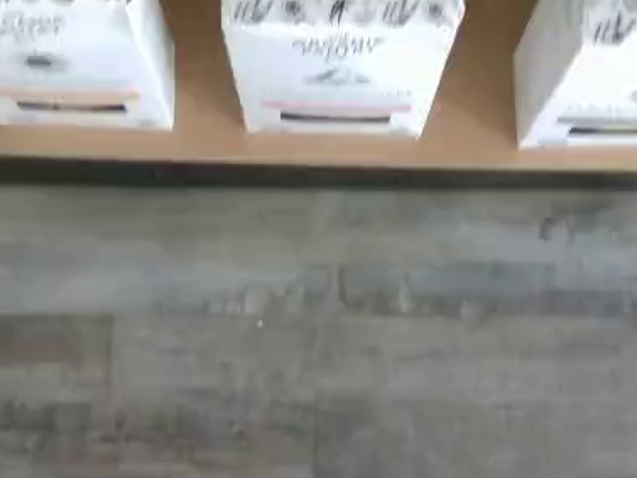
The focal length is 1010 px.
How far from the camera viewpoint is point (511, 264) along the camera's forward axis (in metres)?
0.753

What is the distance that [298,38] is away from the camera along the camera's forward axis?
53.4cm

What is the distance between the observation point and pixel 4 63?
595 mm

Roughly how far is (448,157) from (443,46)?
158 millimetres

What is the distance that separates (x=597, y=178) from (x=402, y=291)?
164 mm

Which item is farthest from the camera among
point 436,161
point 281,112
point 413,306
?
point 413,306

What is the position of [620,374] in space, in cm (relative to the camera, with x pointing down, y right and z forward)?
(9.7, 21.7, 73.4)

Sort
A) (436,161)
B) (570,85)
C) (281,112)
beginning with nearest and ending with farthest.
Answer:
1. (570,85)
2. (281,112)
3. (436,161)

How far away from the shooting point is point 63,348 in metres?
0.738

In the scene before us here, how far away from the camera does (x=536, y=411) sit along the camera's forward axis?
72.7 centimetres

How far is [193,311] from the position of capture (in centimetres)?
74.4

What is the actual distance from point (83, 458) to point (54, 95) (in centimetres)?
25.9

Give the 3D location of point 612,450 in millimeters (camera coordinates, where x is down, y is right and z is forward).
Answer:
(150, 208, 722)

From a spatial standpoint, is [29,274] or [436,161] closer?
[436,161]

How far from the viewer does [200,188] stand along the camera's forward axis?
0.765 m

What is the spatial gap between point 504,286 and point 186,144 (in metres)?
0.252

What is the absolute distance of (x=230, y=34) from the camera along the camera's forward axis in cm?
53.5

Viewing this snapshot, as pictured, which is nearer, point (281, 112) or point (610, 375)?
point (281, 112)

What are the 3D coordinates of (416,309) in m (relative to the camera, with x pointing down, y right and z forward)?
(0.052, 0.072, 0.745)

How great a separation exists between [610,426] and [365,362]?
0.588 ft

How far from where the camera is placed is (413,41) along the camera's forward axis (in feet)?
1.773

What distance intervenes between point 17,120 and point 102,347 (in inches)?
6.75

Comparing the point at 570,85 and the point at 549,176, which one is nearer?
the point at 570,85
